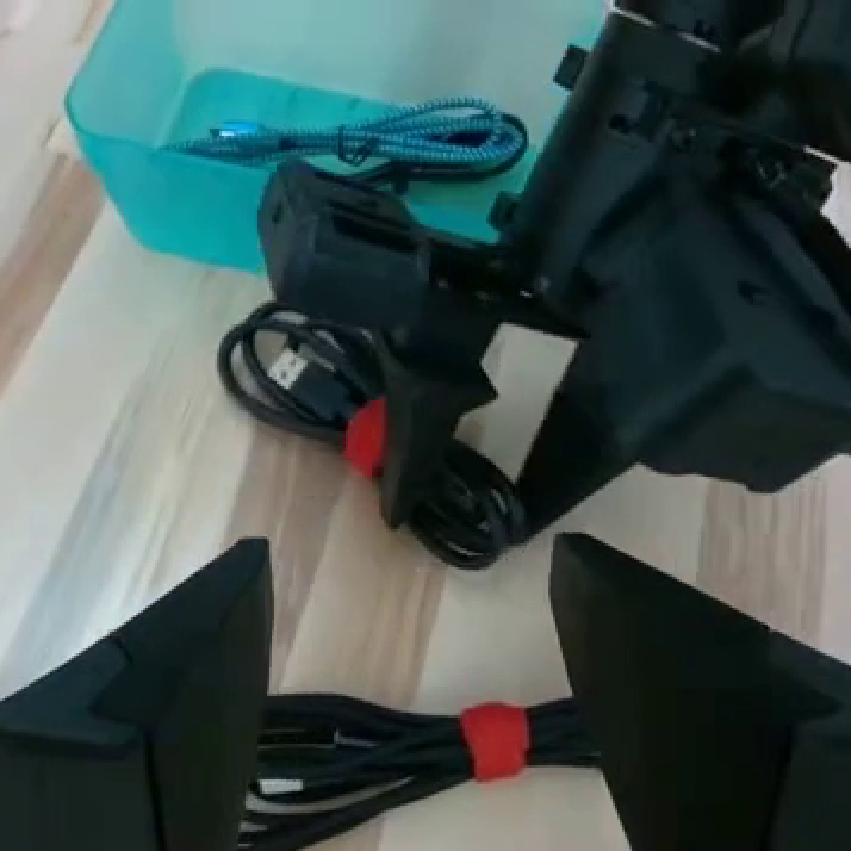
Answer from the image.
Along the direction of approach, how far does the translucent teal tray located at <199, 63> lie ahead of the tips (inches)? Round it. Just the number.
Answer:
12
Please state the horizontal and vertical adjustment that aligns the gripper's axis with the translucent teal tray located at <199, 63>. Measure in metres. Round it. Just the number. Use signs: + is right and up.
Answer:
-0.08, 0.10
